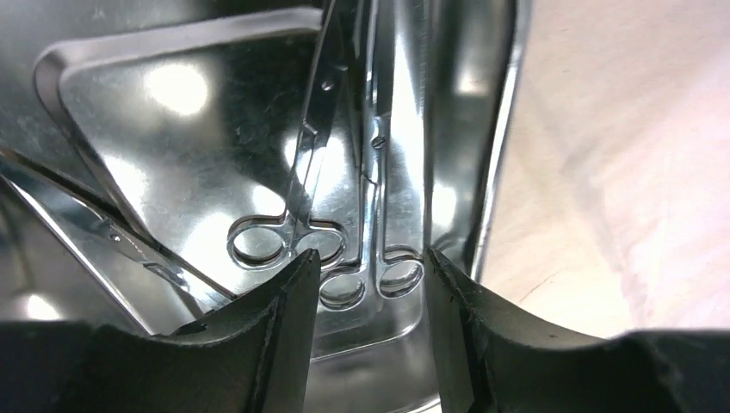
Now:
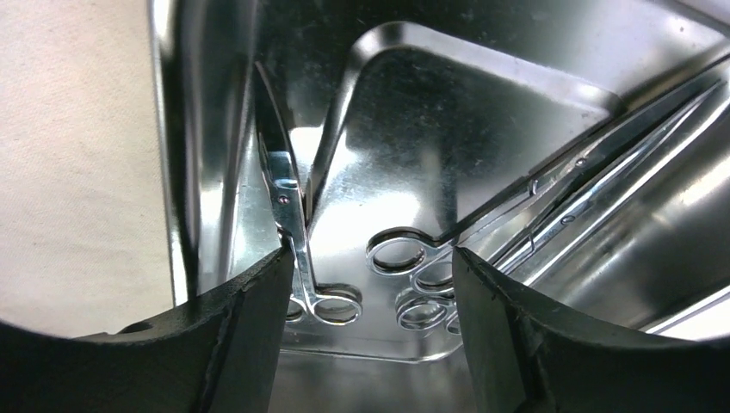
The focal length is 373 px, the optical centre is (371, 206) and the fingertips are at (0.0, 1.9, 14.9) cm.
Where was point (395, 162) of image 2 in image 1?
[168, 165]
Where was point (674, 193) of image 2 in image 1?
[458, 60]
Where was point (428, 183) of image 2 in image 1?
[215, 170]
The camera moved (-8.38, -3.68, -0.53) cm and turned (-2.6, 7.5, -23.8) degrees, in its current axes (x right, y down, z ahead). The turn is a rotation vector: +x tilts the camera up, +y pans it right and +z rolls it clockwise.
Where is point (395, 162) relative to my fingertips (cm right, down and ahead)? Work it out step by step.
In image 1: (168, 165)
Lens distortion: small
With the camera's turn undone = (168, 165) rotated by (2.6, -7.5, 23.8) degrees = (140, 48)
Disparity in x = 140 - 395 = -255 px
Pixels from centre = 140 - 371 = -231 px
Depth = (focal length * move right - pixels from centre * move ahead) / disparity = (373 * (-8.38) - (-231) * (-0.53)) / (-255) = (-3125.74 - 122.43) / (-255) = -3248.17 / (-255) = 12.7 cm
Right of the camera = (x - centre x) * depth / focal length = (395 - 371) * 12.7 / 373 = 0.8 cm
Down from the camera = (y - centre y) * depth / focal length = (162 - 206) * 12.7 / 373 = -1.5 cm
From the fingertips = (right, down, depth) - fingertips = (0.8, -1.5, 12.7) - (0.0, 1.9, 14.9) = (0.8, -3.4, -2.2) cm
Between the fingers? no
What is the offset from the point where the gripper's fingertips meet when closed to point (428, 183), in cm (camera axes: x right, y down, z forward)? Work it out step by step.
In image 1: (215, 170)
Lens distortion: small
With the camera's turn undone = (215, 170) rotated by (2.6, -7.5, 23.8) degrees = (188, 76)
Disparity in x = 188 - 428 = -240 px
Pixels from centre = 188 - 371 = -183 px
Depth = (focal length * move right - pixels from centre * move ahead) / disparity = (373 * (-8.38) - (-183) * (-0.53)) / (-240) = (-3125.74 - 96.99) / (-240) = -3222.73 / (-240) = 13.4 cm
Right of the camera = (x - centre x) * depth / focal length = (428 - 371) * 13.4 / 373 = 2.0 cm
Down from the camera = (y - centre y) * depth / focal length = (183 - 206) * 13.4 / 373 = -0.8 cm
From the fingertips = (right, down, depth) - fingertips = (2.0, -0.8, 13.4) - (0.0, 1.9, 14.9) = (2.0, -2.7, -1.5) cm
Between the fingers? no
